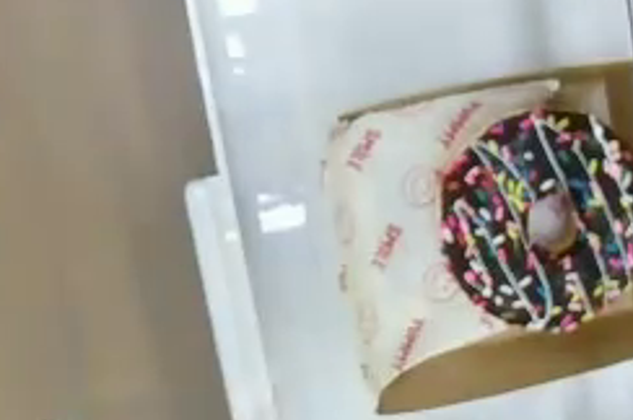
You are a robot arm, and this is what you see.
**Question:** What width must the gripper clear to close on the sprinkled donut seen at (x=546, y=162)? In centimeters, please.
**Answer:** 8.9

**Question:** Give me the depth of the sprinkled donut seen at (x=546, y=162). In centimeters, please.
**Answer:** 36.8

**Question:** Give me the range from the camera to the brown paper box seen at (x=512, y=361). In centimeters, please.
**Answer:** 40.2

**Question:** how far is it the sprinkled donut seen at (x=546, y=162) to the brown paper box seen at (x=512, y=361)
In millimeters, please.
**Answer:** 93

